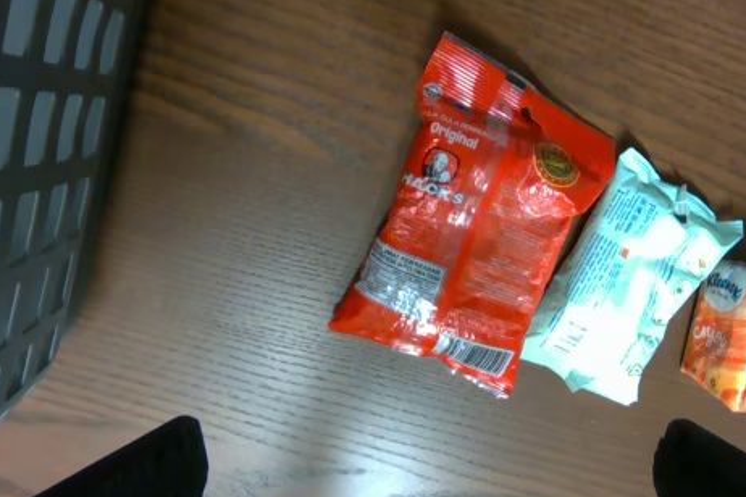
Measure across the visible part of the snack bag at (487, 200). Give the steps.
Physical size ≈ 14.8 cm
Endpoints: (429, 353), (531, 88)
Size in the image = √((531 - 429)² + (353 - 88)²) = 284 px
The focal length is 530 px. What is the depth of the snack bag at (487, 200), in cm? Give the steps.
Depth = focal length · physical size / size in the image = 530 · 14.8 / 284 = 27.6 cm
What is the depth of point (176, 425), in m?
0.088
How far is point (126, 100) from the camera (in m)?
0.269
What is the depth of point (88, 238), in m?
0.264
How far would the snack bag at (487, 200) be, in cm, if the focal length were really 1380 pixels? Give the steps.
Depth = focal length · physical size / size in the image = 1380 · 14.8 / 284 = 71.9 cm
